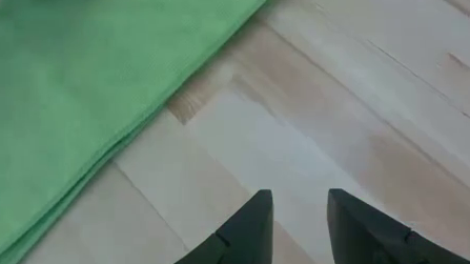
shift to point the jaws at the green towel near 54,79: 15.4cm left, 1.6cm up
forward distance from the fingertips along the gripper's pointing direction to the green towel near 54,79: 13.1cm
